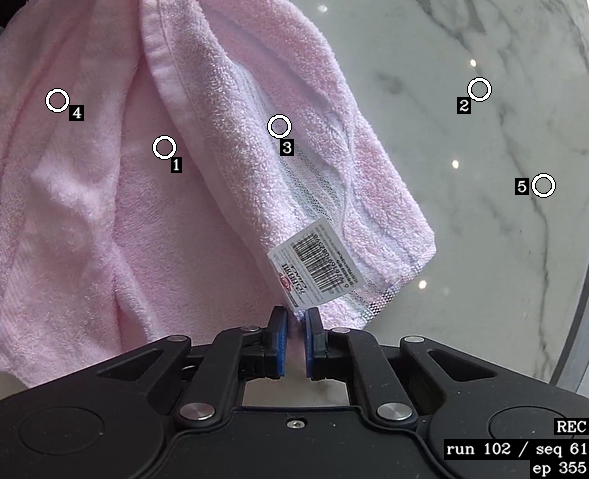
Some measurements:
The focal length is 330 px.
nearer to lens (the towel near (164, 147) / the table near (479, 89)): The towel.
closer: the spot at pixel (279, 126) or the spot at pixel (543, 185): The spot at pixel (279, 126).
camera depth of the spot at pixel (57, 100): 5.6in.
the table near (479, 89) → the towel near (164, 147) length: 9.4in.
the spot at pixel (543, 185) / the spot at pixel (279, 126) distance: 9.9in.
